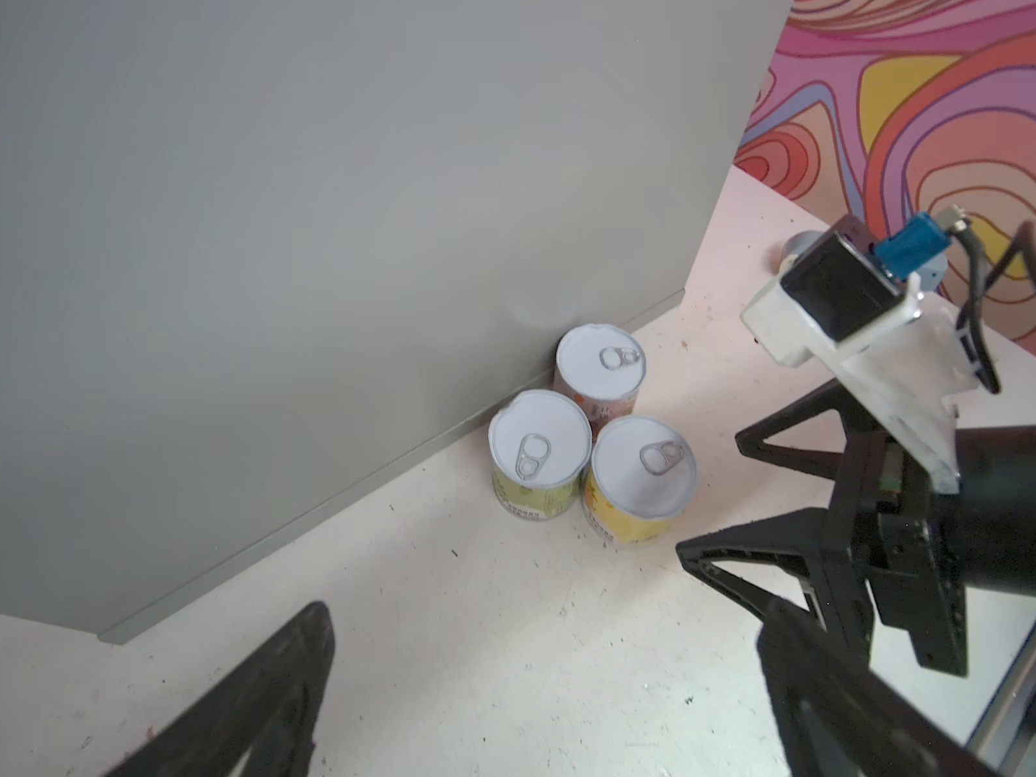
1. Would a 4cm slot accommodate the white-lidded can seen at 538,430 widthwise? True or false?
false
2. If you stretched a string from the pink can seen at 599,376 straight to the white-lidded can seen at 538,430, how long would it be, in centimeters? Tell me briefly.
Straight line: 6.8cm.
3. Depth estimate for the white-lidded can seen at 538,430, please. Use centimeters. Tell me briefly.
The white-lidded can seen at 538,430 sits about 31.8cm away.
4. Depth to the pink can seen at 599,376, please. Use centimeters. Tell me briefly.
About 34.8cm.
